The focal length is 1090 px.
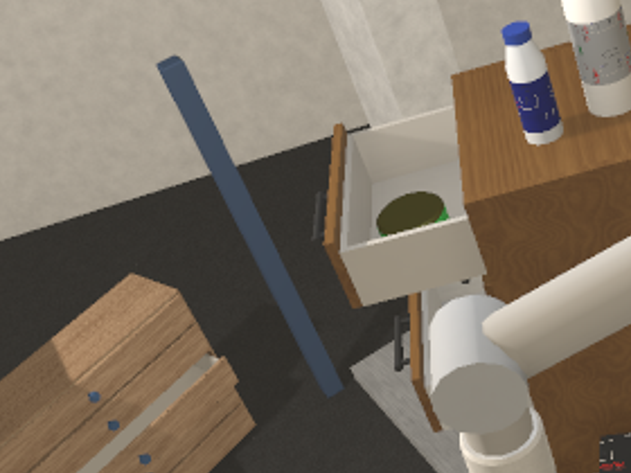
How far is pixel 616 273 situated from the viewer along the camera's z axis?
0.706m

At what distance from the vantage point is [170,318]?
2.864 meters

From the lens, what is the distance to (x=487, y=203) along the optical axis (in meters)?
1.136

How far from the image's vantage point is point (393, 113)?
2739 millimetres

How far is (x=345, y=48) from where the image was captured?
2812 millimetres
